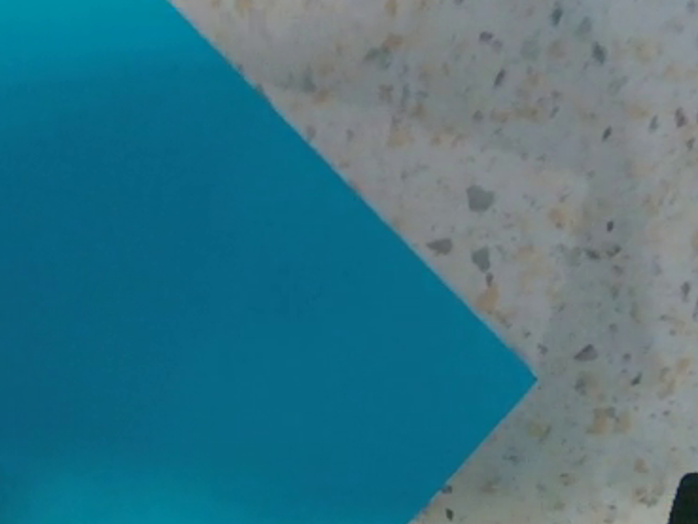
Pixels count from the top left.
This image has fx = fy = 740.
In camera coordinates, pixel [460, 74] has a depth of 0.108 m.
The estimated depth of pixel [227, 398] from the camera is 0.102 m.
The distance between the lens and pixel [479, 417] is 0.112 m.
